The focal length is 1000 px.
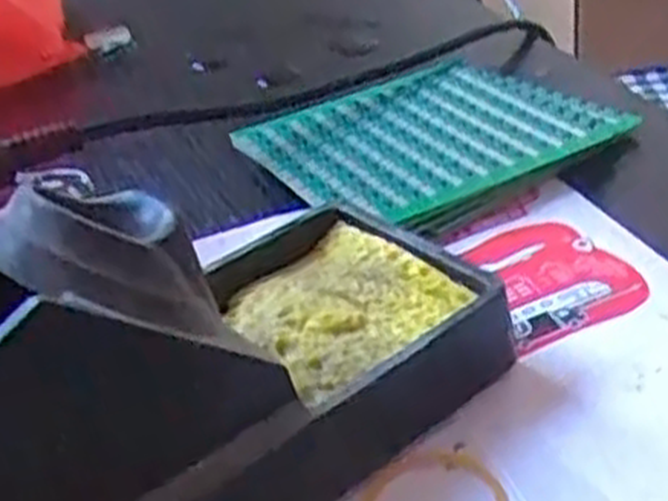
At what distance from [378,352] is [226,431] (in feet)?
0.159

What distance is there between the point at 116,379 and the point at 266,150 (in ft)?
0.576

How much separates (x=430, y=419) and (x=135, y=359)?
0.079 meters

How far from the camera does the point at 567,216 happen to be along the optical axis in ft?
1.019

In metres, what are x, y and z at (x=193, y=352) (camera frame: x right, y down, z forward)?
(-0.027, 0.020, 0.198)

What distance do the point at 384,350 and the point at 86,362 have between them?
0.080 metres

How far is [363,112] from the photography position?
1.215 ft

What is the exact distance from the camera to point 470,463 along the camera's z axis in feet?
0.756

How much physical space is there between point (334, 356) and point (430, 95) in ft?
0.540

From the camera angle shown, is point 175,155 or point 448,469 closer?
point 448,469

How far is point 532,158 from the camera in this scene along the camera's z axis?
1.062 ft

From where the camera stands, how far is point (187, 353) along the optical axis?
19.8cm

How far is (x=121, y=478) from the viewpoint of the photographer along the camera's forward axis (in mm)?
196

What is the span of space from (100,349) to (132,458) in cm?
2.5

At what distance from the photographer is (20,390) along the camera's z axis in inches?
7.03

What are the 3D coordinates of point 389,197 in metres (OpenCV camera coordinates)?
(0.017, -0.016, 0.314)

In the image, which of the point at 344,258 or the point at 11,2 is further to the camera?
the point at 11,2

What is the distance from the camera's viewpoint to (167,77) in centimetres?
50.9

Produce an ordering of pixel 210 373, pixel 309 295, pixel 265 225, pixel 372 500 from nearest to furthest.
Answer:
1. pixel 210 373
2. pixel 372 500
3. pixel 309 295
4. pixel 265 225

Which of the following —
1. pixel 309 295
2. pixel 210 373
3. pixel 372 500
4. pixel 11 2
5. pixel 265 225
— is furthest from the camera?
pixel 11 2

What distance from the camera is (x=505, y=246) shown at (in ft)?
0.995

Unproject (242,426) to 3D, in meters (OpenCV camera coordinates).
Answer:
(-0.019, 0.036, 0.209)

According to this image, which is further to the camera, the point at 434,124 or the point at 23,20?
the point at 23,20
